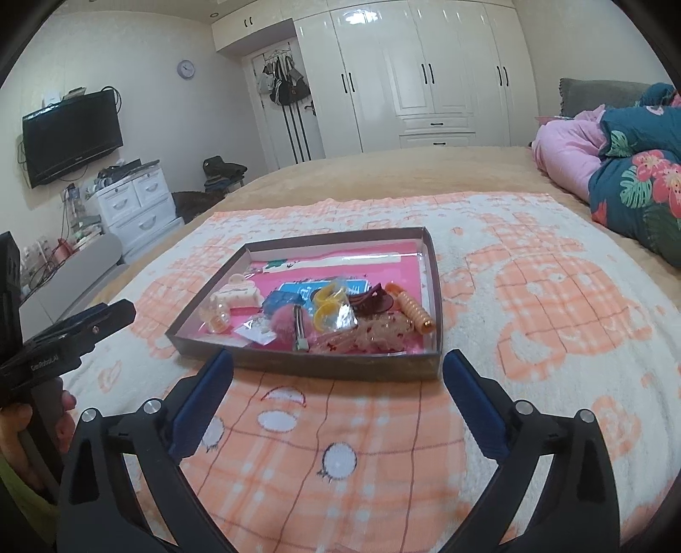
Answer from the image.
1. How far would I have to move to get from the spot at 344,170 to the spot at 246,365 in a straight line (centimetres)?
102.5 cm
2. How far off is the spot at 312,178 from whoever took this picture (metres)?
1.065 m
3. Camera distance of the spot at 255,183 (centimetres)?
126.4 cm
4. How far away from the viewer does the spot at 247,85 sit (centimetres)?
262.6 cm
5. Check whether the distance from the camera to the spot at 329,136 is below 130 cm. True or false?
false
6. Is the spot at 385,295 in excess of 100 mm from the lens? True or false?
true
